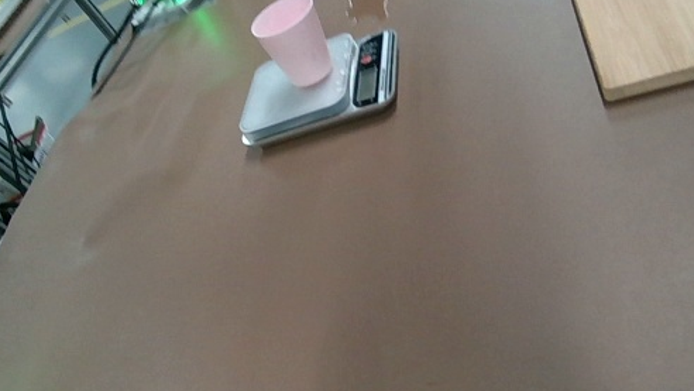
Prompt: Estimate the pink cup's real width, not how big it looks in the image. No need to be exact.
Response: about 7 centimeters

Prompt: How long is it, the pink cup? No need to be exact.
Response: about 10 centimeters

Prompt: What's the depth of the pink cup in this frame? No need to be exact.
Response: about 59 centimeters

